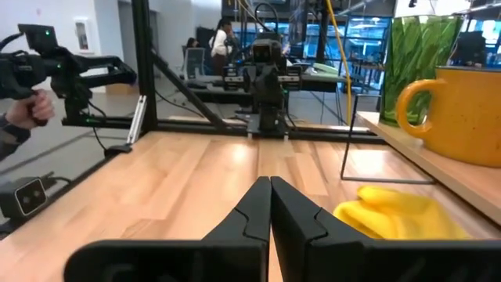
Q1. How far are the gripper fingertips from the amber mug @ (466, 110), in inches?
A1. 10.4

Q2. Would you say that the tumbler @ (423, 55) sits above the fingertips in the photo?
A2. yes

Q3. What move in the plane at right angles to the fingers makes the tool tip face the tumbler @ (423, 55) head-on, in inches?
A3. right: 9.1, up: 1.9

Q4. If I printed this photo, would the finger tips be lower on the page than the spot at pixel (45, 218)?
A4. no

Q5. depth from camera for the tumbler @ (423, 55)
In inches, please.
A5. 13.7

